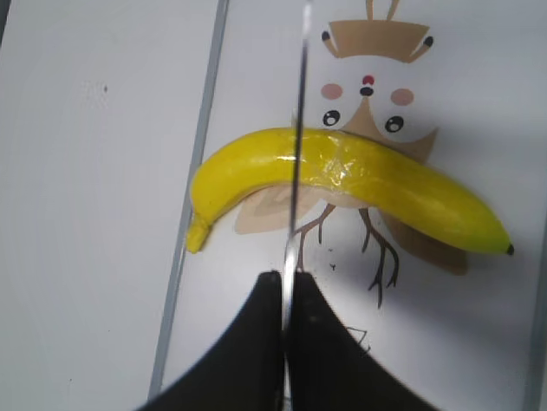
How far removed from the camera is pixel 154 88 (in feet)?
0.953

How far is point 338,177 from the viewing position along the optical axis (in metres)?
0.231

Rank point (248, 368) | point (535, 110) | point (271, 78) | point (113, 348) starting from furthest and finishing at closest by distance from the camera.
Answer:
1. point (113, 348)
2. point (271, 78)
3. point (535, 110)
4. point (248, 368)

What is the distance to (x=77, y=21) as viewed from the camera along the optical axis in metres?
0.307

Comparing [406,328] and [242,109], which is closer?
[406,328]

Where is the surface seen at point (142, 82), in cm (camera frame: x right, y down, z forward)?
(-9.0, -8.5, 29.3)

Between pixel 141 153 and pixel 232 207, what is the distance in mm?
77

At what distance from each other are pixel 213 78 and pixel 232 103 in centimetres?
2.2

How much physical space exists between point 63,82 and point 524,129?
303 mm

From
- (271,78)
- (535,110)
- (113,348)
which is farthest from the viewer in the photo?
(113,348)

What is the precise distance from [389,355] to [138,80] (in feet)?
0.786

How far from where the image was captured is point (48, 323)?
30.9 cm

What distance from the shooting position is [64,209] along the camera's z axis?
0.307 m

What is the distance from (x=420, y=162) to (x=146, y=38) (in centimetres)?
20.1

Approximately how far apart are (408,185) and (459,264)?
0.056m

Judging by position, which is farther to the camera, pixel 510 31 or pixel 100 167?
pixel 100 167

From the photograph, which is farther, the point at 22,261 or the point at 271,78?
the point at 22,261

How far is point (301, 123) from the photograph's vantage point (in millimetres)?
259

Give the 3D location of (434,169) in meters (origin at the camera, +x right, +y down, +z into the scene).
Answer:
(0.093, -0.021, 0.244)

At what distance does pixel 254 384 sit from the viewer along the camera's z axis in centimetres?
6.9

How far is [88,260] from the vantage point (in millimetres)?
302

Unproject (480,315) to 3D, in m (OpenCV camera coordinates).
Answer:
(0.113, 0.060, 0.234)

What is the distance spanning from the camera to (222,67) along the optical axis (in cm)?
27.7
